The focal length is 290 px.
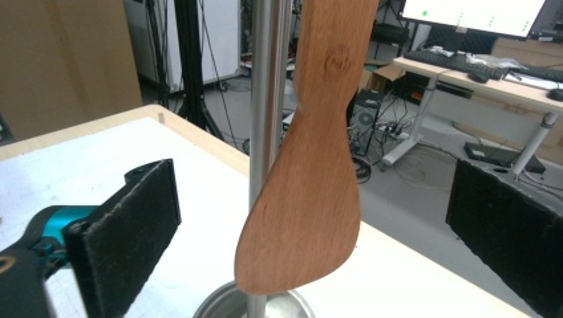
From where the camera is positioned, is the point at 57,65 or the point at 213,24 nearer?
the point at 57,65

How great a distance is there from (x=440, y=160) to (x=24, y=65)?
2493 millimetres

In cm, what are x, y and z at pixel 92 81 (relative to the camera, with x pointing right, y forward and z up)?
(-117.8, 178.6, 48.1)

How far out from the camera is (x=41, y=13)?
58.49 inches

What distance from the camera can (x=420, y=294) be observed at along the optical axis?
0.376m

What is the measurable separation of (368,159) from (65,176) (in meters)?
1.606

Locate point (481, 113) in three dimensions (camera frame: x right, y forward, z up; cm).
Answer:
(111.9, 160.3, 25.3)

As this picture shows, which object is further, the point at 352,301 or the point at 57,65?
the point at 57,65

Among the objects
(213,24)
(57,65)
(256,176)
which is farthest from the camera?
(213,24)

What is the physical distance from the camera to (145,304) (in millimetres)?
340

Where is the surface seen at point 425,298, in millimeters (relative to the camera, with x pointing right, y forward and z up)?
(187, 371, -182)

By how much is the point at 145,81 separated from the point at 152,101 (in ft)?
1.001

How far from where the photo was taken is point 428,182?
1.674 m

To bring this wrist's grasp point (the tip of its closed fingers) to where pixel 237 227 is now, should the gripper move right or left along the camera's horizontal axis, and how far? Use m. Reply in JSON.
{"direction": "left", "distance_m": 0.078}

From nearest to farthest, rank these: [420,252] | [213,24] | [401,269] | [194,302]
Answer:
1. [194,302]
2. [401,269]
3. [420,252]
4. [213,24]

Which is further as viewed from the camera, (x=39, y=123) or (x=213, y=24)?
(x=213, y=24)

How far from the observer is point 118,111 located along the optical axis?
198.2cm

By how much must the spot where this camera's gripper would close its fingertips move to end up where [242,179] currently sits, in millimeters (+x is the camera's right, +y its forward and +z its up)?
(-83, 439, -34)

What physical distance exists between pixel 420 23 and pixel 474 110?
582 millimetres

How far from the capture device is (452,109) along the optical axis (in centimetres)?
169.4

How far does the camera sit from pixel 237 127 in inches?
83.42

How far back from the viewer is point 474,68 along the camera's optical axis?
4.311 feet

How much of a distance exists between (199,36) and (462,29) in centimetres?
131.1

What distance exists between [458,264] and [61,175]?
1400mm

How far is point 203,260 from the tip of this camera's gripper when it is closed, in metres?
0.334

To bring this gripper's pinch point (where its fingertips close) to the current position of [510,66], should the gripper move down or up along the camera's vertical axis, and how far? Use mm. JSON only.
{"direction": "up", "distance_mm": 442}

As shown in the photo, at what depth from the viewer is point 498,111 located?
1548 mm
